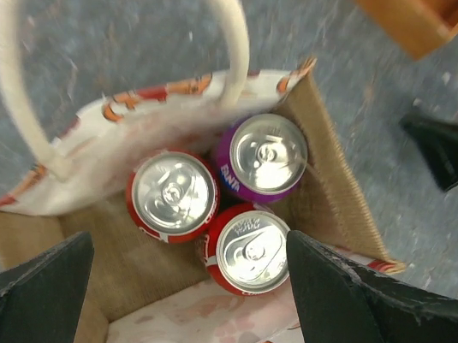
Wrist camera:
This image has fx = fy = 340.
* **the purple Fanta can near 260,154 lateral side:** right
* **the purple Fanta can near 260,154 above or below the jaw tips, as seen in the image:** above
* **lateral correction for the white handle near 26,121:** left
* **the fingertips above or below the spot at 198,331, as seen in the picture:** above
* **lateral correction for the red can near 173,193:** left: 0.010 m
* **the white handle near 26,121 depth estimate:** 0.146 m
